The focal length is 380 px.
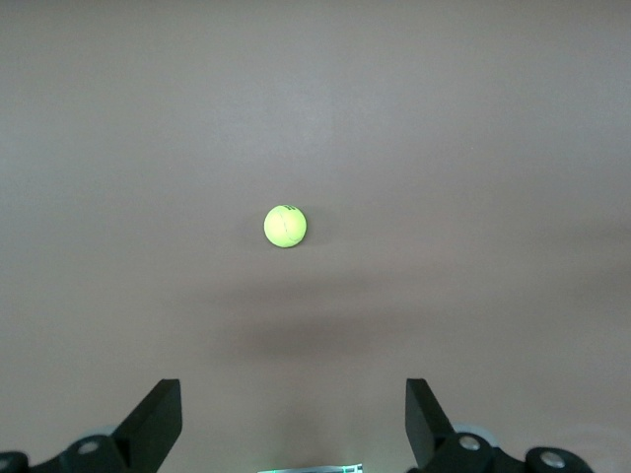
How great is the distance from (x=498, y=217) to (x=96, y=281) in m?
0.685

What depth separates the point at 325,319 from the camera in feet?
2.159

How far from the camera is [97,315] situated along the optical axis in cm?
64.9

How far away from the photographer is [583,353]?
0.676 metres

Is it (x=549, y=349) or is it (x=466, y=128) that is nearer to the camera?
(x=466, y=128)

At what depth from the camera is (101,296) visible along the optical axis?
25.35 inches

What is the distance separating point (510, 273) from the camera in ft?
2.138

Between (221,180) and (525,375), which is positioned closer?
(221,180)

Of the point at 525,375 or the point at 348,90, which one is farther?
the point at 525,375

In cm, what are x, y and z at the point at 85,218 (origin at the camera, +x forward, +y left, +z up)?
(62.4, 38.4, 3.7)

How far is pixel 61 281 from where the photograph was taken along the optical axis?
639 millimetres

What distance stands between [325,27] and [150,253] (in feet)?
1.509

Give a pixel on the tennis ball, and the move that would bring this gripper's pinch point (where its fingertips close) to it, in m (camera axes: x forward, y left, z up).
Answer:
(285,226), offset (0.413, 0.040, 0.084)

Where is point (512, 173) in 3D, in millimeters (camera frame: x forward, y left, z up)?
(627, -319, 110)

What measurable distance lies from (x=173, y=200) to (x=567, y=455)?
61.8cm

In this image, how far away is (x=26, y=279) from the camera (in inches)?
25.09

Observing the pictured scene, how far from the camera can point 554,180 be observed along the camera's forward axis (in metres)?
0.630

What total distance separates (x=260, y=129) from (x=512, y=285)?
1.634 ft
